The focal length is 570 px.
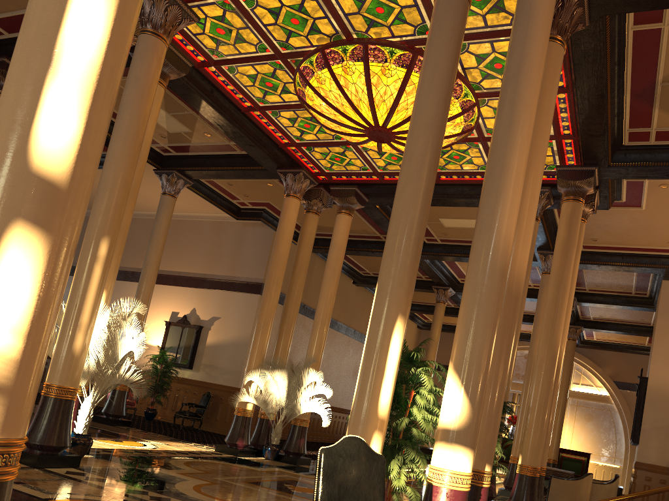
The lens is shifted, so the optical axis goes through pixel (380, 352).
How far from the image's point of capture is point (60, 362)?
6.54m

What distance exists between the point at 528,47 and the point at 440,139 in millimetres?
1063

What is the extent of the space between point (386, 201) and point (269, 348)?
6.30 meters

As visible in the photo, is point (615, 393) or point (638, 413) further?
point (615, 393)

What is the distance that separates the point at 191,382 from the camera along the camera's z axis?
16.3m

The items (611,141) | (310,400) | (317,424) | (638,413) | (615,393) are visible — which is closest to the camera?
(611,141)

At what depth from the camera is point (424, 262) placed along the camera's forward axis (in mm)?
16575

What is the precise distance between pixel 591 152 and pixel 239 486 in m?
7.23

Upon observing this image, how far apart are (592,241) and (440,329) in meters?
6.49

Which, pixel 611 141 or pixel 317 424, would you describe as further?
pixel 317 424

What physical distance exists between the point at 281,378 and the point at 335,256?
9.22 ft

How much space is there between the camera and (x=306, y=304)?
60.1 feet

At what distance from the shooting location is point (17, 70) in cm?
196

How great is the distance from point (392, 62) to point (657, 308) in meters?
10.5

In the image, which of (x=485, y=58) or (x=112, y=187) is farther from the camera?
(x=485, y=58)

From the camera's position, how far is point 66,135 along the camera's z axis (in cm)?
199

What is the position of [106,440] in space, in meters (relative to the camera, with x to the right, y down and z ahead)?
(-4.63, 1.52, 9.67)

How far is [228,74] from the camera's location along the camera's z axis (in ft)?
30.0

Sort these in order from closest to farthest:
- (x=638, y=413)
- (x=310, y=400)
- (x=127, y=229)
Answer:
(x=127, y=229), (x=310, y=400), (x=638, y=413)

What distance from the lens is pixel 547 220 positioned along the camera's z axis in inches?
484

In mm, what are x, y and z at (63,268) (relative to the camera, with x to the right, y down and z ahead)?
(-1147, -302, 2058)

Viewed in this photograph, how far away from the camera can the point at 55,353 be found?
6.57m

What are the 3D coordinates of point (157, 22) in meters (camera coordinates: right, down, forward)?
(-2.81, -4.08, 7.03)
